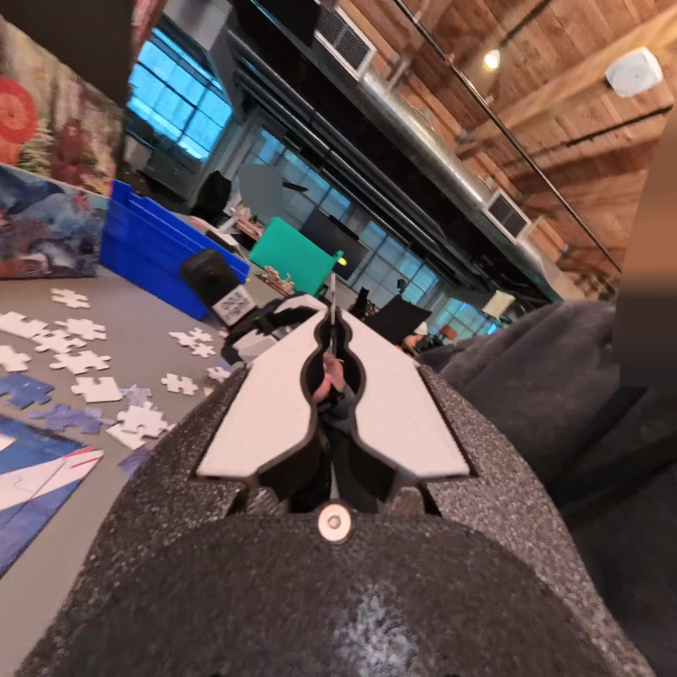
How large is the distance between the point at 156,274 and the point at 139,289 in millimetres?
37

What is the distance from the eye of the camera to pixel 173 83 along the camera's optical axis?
185.34 inches

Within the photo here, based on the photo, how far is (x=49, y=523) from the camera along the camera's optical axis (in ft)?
0.524

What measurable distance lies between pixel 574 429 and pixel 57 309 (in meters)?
0.531

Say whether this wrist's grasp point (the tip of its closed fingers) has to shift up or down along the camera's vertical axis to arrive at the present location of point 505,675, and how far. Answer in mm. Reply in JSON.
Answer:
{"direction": "down", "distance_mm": 58}

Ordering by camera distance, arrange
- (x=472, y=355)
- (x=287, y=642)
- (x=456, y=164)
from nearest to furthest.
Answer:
(x=287, y=642) < (x=472, y=355) < (x=456, y=164)

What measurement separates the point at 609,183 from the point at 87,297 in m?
4.466

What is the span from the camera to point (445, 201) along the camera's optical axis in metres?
4.690

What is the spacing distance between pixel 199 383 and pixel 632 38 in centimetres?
338.4

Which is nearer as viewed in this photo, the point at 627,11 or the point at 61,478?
the point at 61,478

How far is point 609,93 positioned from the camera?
7.573ft

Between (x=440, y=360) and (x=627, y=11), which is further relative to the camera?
(x=627, y=11)

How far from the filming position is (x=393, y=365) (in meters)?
0.096

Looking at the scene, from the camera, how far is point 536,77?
2648mm

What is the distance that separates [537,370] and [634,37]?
314.5 centimetres

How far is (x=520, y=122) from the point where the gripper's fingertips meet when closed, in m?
3.702

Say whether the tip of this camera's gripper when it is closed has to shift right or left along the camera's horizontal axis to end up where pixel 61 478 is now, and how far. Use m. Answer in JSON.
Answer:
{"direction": "left", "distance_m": 0.176}

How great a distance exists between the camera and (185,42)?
159.73 inches

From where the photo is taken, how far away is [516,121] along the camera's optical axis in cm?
274.1

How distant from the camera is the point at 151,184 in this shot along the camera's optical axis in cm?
434.6

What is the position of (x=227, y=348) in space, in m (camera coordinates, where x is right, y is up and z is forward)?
(-0.102, -0.010, 0.263)

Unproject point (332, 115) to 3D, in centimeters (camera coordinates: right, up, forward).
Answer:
(-9.0, 346.3, 440.3)

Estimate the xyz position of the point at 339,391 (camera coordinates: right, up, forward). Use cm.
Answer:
(0.1, -6.6, 35.3)

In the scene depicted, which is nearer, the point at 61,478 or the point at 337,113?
the point at 61,478

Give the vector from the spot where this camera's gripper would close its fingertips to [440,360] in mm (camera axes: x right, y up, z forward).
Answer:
(176, -52, 335)

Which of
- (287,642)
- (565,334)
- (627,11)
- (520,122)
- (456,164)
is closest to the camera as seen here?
(287,642)

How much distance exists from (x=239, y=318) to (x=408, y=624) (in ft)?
1.023
